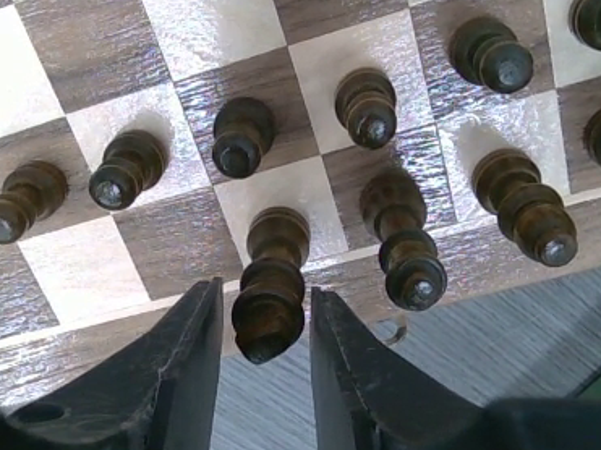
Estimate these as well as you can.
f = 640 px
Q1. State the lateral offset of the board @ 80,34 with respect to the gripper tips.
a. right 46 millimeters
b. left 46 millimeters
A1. b

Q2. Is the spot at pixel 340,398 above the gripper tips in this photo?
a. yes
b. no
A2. b

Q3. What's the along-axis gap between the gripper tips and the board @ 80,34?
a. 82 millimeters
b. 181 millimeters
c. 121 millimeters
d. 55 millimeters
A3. d

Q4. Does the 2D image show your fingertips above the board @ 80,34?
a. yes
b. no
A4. b

